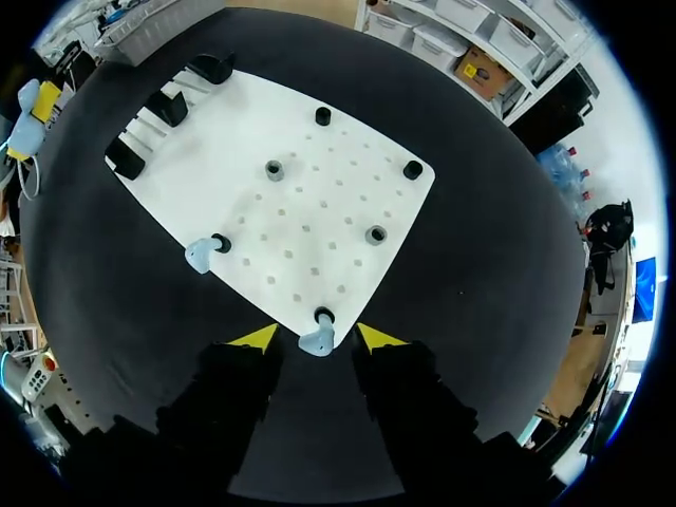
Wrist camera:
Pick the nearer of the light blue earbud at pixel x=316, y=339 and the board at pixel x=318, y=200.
The light blue earbud.

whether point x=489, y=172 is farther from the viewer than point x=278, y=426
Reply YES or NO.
YES.

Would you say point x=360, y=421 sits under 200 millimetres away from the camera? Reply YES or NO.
YES.

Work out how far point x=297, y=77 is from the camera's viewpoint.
~172 millimetres.

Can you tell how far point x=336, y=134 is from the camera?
~157 millimetres.

